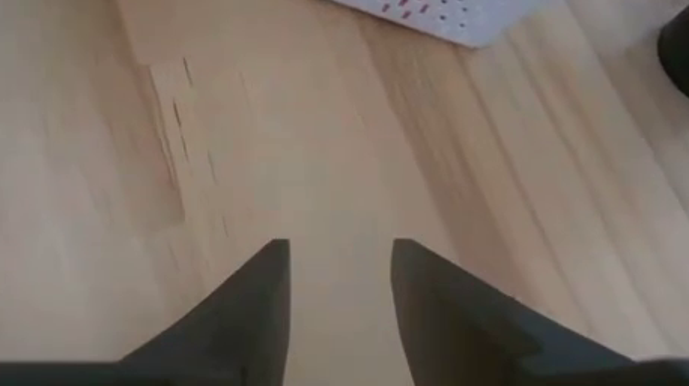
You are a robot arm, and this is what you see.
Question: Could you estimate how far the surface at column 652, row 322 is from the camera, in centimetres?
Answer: 25.3 centimetres

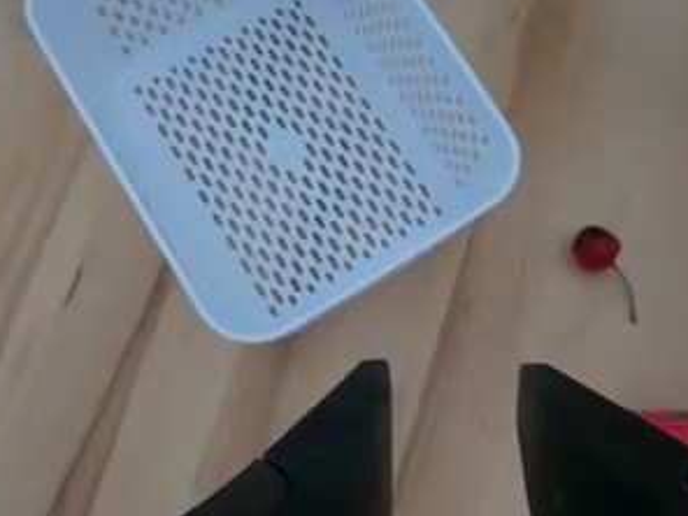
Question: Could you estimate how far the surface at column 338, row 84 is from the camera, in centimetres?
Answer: 40.6 centimetres

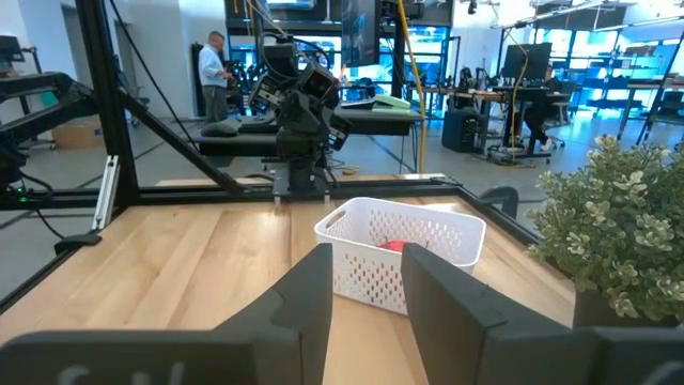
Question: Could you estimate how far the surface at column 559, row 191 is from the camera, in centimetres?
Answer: 32.9 centimetres

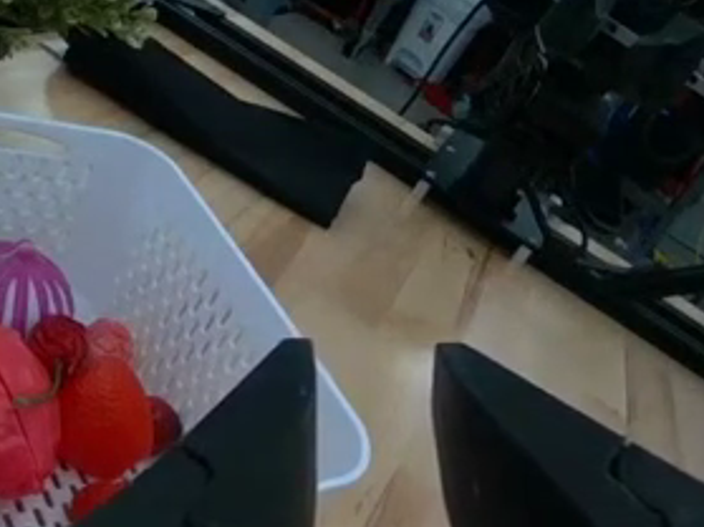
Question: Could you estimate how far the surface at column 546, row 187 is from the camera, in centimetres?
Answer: 79.1 centimetres

